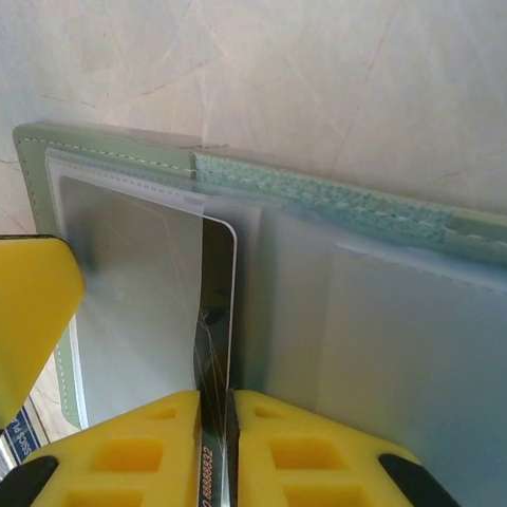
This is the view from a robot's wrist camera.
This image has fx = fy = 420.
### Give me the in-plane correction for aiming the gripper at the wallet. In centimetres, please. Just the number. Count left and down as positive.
(-2.6, -3.7)

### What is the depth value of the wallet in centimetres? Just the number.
6.2

